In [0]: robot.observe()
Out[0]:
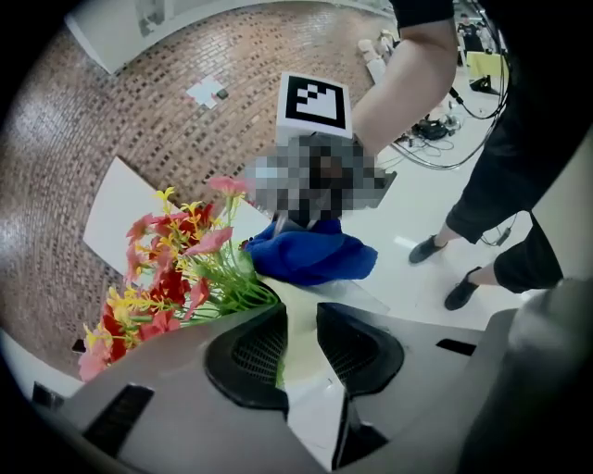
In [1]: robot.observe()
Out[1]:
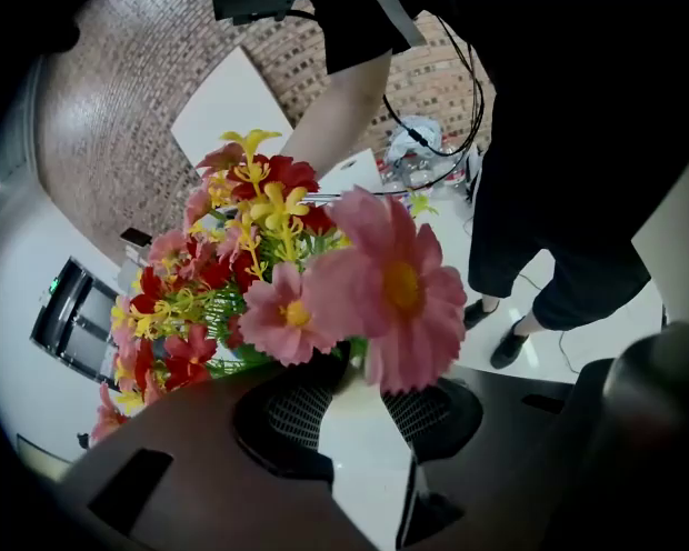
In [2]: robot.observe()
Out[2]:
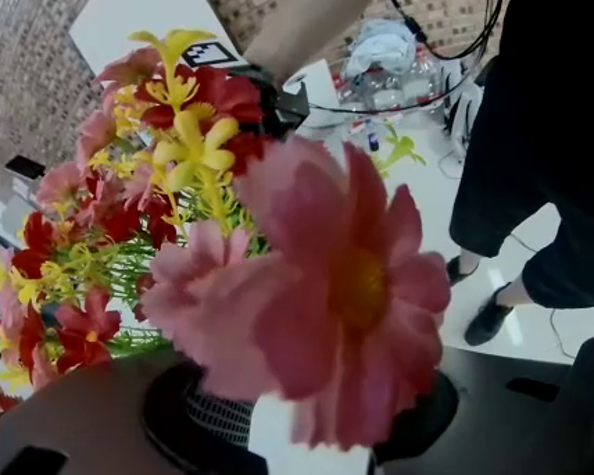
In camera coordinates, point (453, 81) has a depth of eighty-four centimetres.
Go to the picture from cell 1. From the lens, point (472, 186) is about eighty-five centimetres away.
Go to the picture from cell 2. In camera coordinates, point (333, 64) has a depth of one hundred two centimetres.
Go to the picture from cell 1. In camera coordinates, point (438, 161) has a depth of one hundred centimetres.
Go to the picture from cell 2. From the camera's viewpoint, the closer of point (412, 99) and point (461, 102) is point (461, 102).
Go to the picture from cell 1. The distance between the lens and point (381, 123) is ninety-four centimetres.
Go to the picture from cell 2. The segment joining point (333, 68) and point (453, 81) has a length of seventy-one centimetres.
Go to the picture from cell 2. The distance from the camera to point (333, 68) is one hundred three centimetres.
